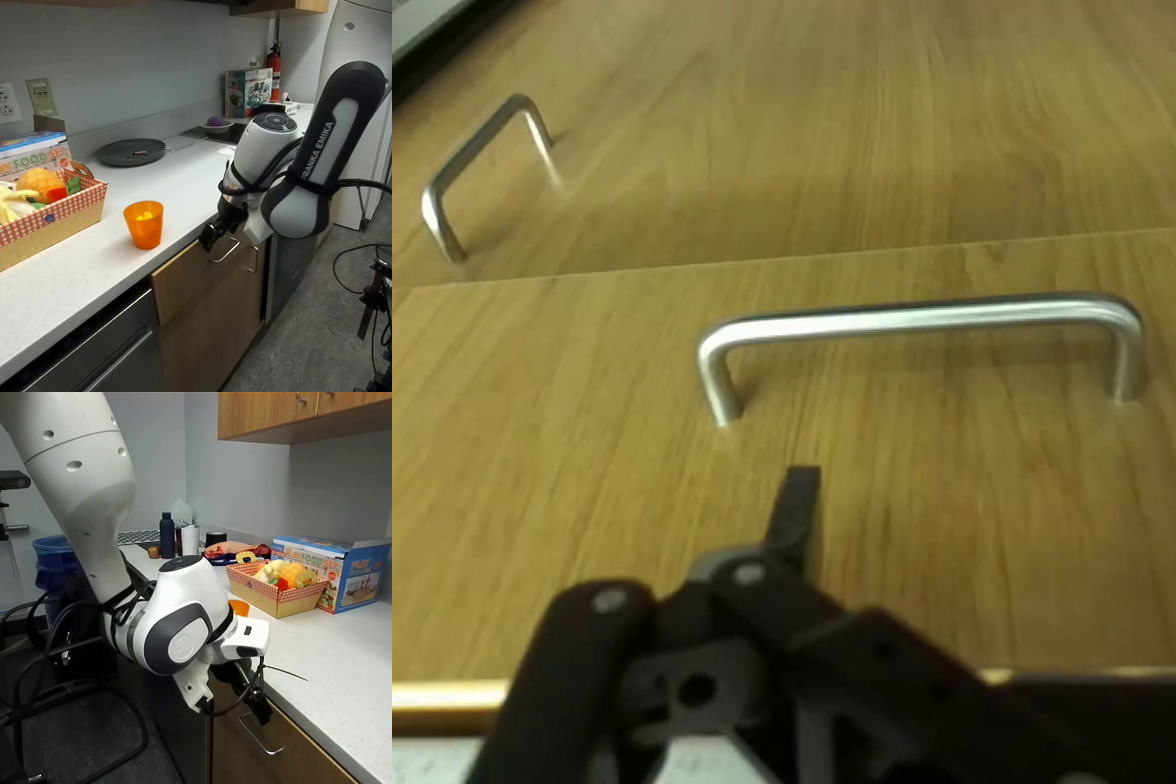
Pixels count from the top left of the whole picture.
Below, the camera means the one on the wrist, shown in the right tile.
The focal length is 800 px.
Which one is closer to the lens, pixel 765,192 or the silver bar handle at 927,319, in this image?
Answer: It's the silver bar handle at 927,319.
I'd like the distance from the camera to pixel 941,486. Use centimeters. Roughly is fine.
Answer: Somewhere near 20 cm.
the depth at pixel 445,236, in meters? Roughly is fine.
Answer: I'd say 0.34 m.
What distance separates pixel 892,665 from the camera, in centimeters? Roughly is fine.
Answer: The depth is 9 cm.
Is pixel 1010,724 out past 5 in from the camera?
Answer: No
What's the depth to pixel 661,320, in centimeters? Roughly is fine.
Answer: About 27 cm.
